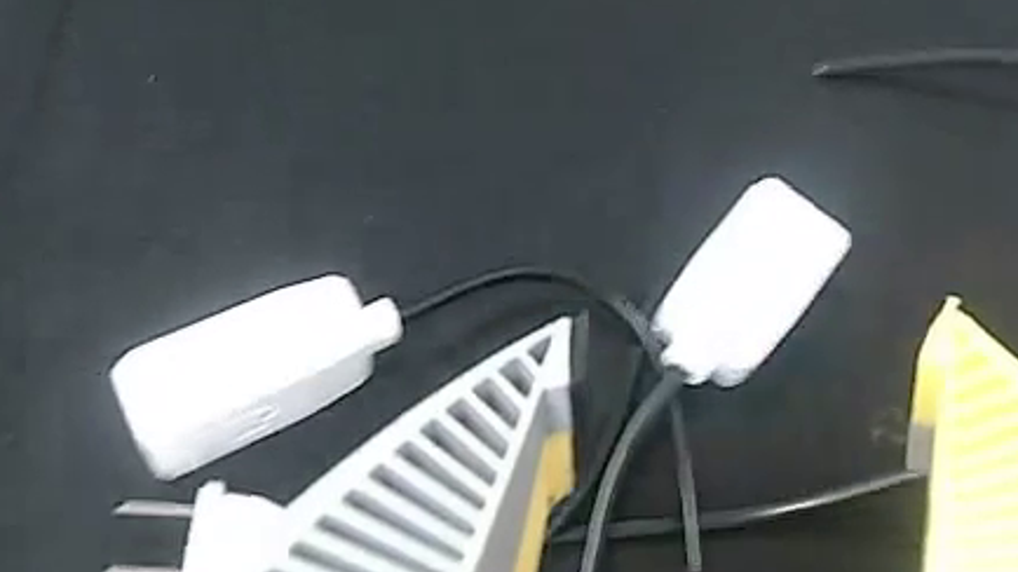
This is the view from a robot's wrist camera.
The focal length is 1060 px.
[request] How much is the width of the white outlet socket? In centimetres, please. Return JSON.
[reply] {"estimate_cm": 3.2}
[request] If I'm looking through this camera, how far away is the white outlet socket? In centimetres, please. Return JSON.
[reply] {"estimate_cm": 27.3}
